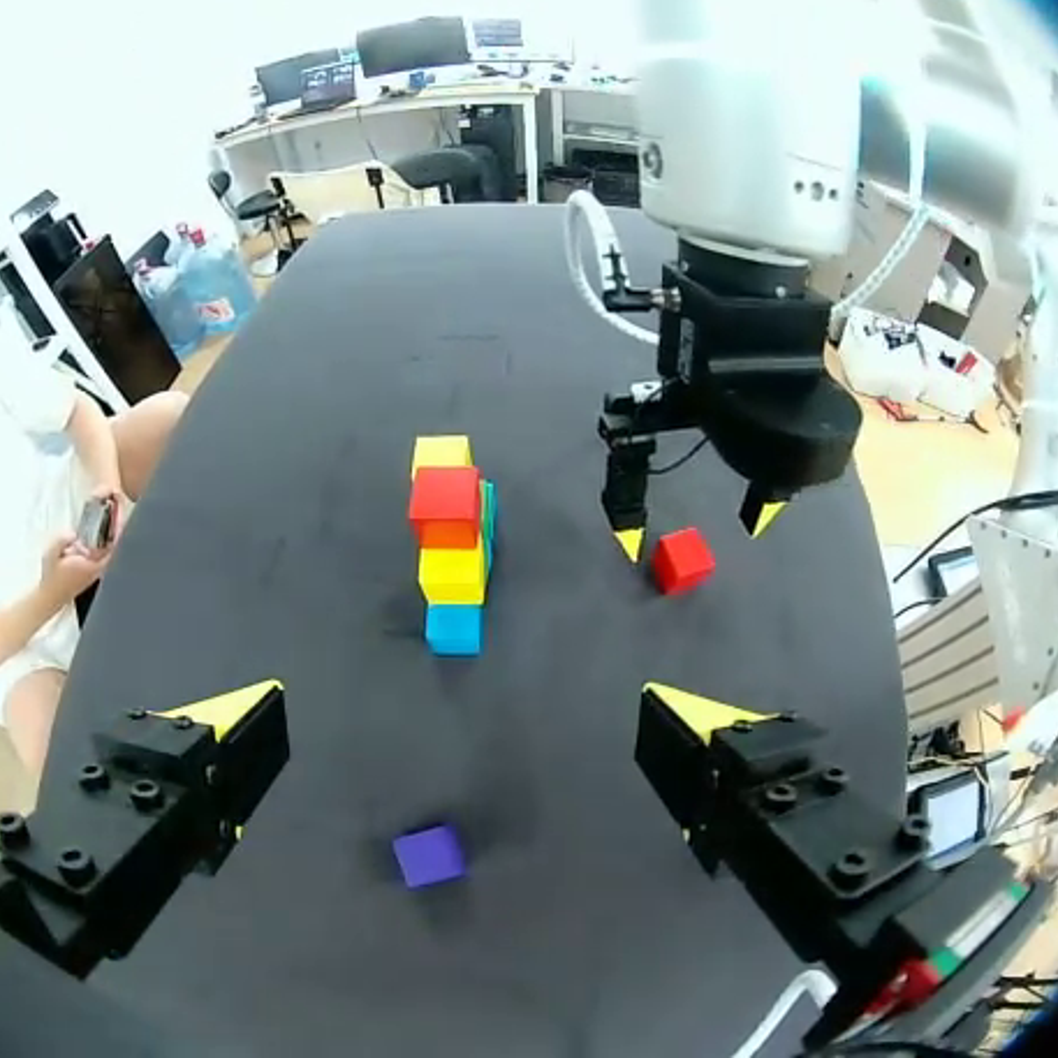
Operator: How wide does the hand have to open to take the red cube at pixel 445,512, in centimetres? Roughly is fine.
Robot: Around 3 cm across.
Operator: What is the depth value of the yellow cube at pixel 450,572, in centimetres? Roughly is fine.
Robot: Roughly 24 cm.
Operator: What is the distance between the camera and the red cube at pixel 445,512, in centimetres? Roughly is fine.
Robot: 22 cm.
